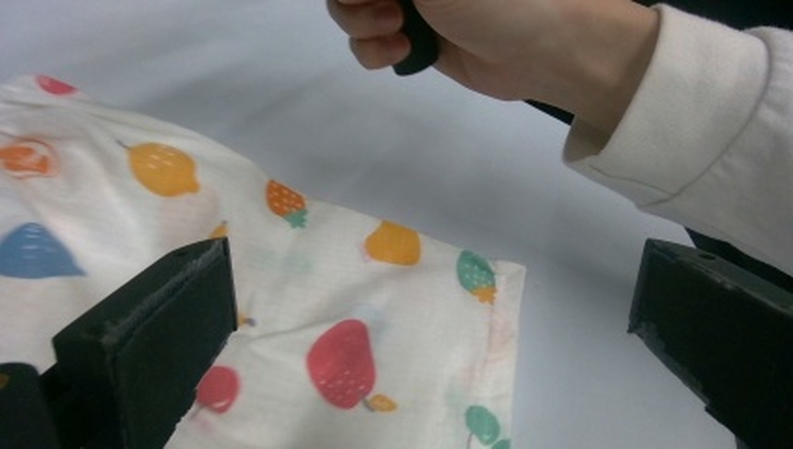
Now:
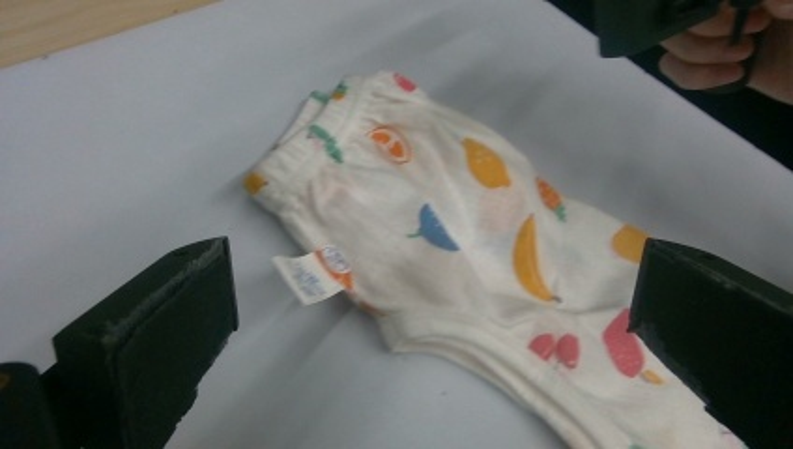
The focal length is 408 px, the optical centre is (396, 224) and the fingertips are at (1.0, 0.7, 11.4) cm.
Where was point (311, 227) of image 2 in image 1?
out of view
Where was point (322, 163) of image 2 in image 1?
out of view
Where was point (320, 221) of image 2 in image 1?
out of view
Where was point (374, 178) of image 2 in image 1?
out of view
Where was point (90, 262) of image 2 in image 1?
out of view
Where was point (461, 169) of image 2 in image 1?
[125, 178]
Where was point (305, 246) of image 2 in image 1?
out of view
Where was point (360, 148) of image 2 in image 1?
out of view
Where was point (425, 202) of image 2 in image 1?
[28, 222]
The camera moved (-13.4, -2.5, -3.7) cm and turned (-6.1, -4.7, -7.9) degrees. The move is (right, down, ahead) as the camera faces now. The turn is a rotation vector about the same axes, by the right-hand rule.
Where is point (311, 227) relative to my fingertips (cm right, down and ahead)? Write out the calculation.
Match in image 1: out of view, so can't triangulate
Estimated depth ≈ 17.6 cm
Right of the camera = (x − centre x) × depth / focal length = (311 − 396) × 17.6 / 408 = -3.7 cm
Down from the camera = (y − centre y) × depth / focal length = (227 − 224) × 17.6 / 408 = 0.1 cm
From the fingertips = (right, down, depth) − fingertips = (-3.7, 0.1, 17.6) − (1.0, 0.7, 11.4) = (-4.7, -0.6, 6.2) cm
Between the fingers? no
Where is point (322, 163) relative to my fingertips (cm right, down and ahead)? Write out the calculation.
Match in image 1: out of view, so can't triangulate
Estimated depth ≈ 18.2 cm
Right of the camera = (x − centre x) × depth / focal length = (322 − 396) × 18.2 / 408 = -3.3 cm
Down from the camera = (y − centre y) × depth / focal length = (163 − 224) × 18.2 / 408 = -2.7 cm
From the fingertips = (right, down, depth) − fingertips = (-3.3, -2.7, 18.2) − (1.0, 0.7, 11.4) = (-4.3, -3.4, 6.8) cm
Between the fingers? no
